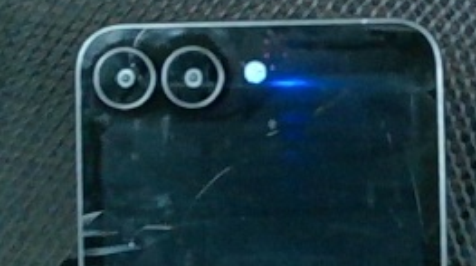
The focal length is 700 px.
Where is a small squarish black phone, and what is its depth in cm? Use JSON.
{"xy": [259, 225], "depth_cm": 13.8}
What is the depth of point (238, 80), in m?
0.14
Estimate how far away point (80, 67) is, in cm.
13.8
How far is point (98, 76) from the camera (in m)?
0.14
